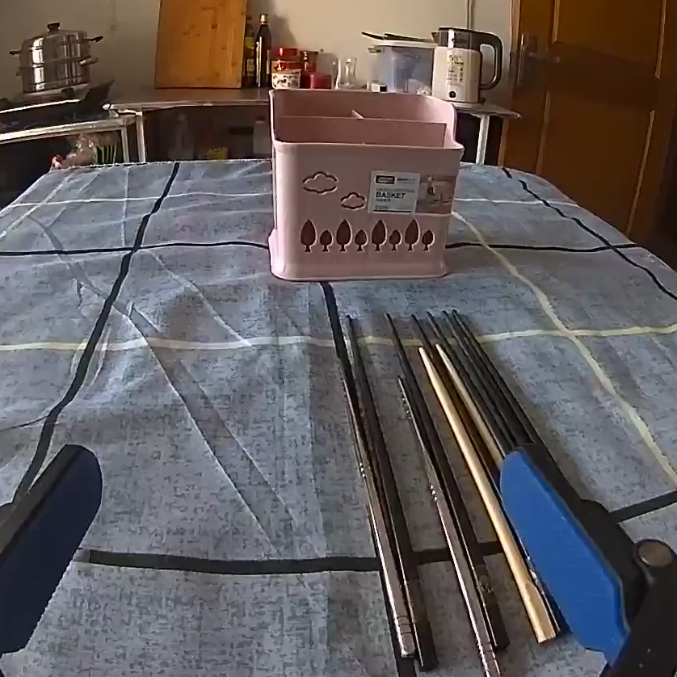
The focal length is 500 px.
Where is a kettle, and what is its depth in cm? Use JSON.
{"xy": [459, 49], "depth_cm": 123.0}
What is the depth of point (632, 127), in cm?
145.3
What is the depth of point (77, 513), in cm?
8.9
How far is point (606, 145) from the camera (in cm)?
148.7
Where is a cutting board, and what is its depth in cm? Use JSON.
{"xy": [203, 6], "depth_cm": 145.7}
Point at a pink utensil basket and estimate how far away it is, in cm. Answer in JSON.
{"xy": [364, 166], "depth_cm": 35.6}
